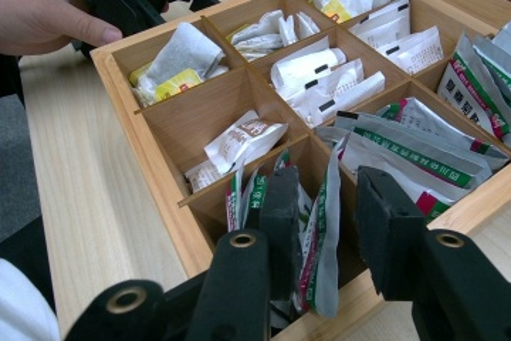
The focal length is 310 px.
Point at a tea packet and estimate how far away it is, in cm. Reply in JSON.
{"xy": [247, 139], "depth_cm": 17.5}
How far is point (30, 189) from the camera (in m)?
0.992
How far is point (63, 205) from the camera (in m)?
0.226
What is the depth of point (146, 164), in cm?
15.1
